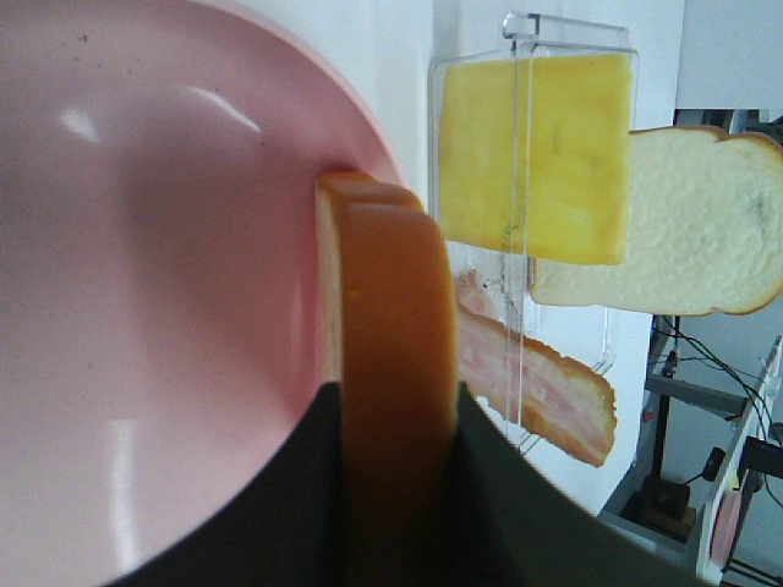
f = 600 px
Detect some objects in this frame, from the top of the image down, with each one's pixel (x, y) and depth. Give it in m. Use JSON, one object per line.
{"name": "yellow cheese slice", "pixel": [549, 135], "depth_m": 0.237}
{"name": "pink plate", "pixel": [160, 162], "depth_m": 0.169}
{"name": "clear plastic holder", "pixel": [502, 280], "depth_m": 0.268}
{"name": "ham slice", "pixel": [553, 395], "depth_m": 0.262}
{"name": "pink plate", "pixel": [726, 524], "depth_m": 1.656}

